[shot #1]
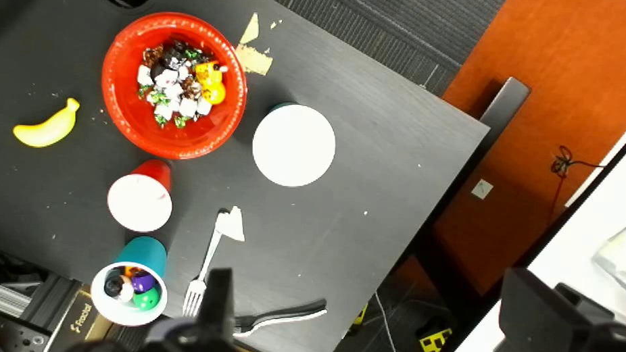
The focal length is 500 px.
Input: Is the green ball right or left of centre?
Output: left
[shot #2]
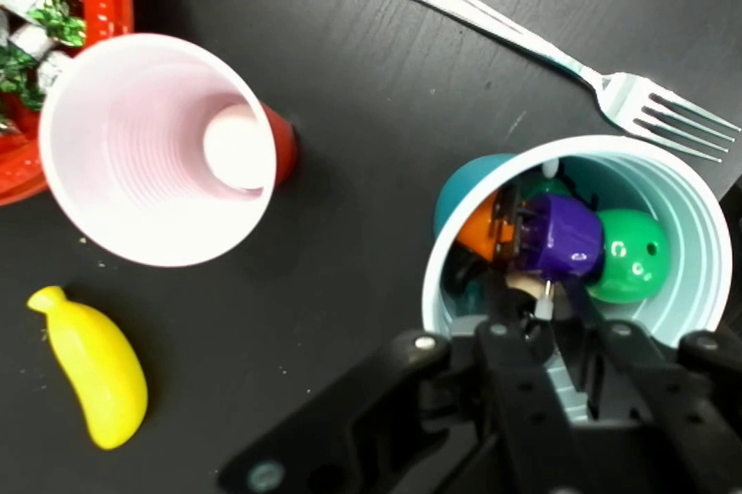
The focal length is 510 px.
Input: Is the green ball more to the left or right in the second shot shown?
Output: right
